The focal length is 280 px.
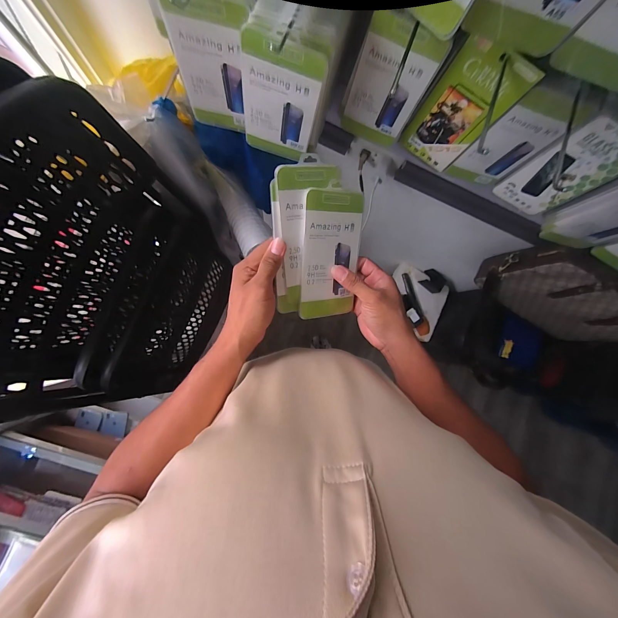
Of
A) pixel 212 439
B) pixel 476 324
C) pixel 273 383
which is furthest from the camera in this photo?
pixel 476 324

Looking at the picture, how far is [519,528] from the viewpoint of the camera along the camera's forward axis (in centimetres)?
15.7

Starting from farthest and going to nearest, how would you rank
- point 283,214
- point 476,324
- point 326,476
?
point 476,324
point 283,214
point 326,476

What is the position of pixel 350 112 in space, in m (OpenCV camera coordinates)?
(0.060, -0.287, 0.411)

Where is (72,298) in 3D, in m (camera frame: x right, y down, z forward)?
(-0.472, -0.022, 0.562)

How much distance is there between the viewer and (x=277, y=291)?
0.37m

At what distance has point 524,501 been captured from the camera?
0.18 meters

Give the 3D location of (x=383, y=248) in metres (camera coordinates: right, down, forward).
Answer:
(0.290, -0.238, 1.102)

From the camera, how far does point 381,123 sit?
1.351 ft

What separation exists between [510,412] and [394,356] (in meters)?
1.60

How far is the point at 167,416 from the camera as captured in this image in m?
0.34

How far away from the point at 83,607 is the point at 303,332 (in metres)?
1.27

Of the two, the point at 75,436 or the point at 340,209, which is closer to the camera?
the point at 340,209

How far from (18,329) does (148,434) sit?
0.35 metres

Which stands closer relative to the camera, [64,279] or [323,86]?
[323,86]

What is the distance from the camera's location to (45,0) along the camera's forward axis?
47.9cm

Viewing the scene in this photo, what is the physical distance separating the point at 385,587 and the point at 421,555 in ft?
0.08

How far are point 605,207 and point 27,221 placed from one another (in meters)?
0.88

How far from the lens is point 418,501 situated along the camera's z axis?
6.43 inches

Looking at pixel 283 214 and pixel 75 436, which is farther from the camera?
pixel 75 436

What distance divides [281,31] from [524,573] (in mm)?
424

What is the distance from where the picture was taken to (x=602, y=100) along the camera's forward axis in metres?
0.32

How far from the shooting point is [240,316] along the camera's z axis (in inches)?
12.91
